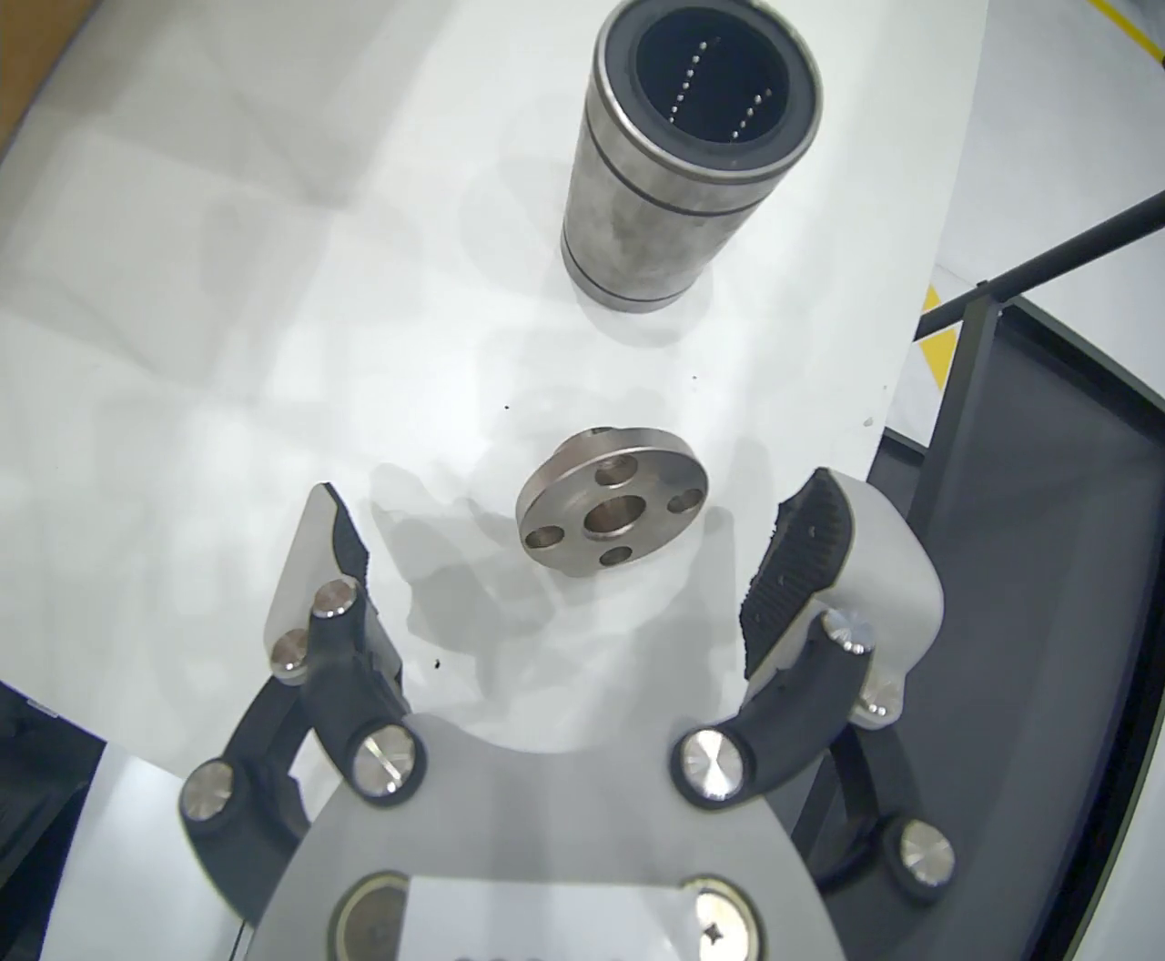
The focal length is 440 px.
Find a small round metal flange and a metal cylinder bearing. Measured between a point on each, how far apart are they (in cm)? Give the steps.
Small round metal flange: at (607, 516), depth ≈ 11.7 cm
Metal cylinder bearing: at (685, 151), depth ≈ 8.5 cm
Difference across the image ≈ 7.9 cm
Depth difference = 11.7 - 8.5 = 3.2 cm
Total distance = √(difference across the image² + depth difference²) = √(7.9² + 3.2²) = 8.5 cm
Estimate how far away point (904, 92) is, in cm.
17.1
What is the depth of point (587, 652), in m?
0.15
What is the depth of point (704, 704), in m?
0.15
